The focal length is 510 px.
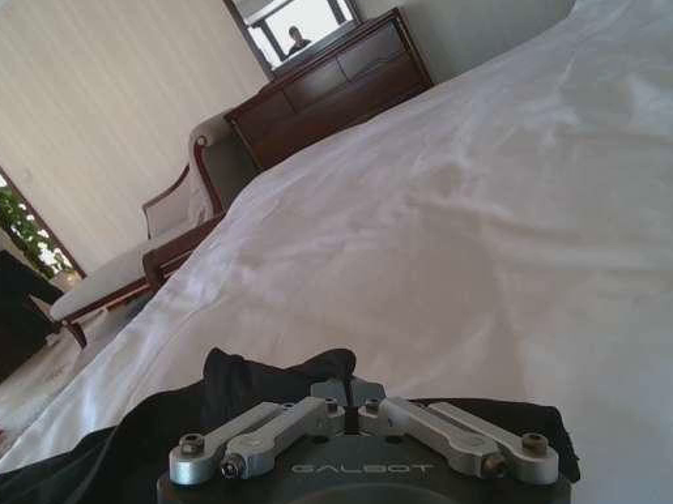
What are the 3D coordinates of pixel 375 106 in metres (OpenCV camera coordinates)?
(0.220, -0.824, 2.942)

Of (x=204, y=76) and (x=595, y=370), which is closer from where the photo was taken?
(x=595, y=370)

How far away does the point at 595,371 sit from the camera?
290mm

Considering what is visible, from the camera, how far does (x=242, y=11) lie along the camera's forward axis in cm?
324.1

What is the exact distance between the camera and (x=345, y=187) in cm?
88.8

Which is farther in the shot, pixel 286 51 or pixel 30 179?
pixel 30 179

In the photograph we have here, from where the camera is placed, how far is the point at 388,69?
2.848m

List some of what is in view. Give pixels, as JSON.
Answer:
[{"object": "T-shirt", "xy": [260, 375]}]

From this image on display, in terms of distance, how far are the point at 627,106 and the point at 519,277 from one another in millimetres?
280

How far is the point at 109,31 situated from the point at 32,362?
2.820m

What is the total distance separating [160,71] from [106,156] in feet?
2.690

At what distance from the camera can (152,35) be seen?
344.1 cm

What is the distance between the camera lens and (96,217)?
4.128 m

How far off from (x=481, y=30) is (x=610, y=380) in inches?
128.01

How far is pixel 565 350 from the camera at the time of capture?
1.043 feet

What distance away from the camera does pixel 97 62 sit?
3.573m

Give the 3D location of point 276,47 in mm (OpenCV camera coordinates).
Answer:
(-386, -1307, 3306)

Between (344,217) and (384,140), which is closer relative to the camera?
(344,217)
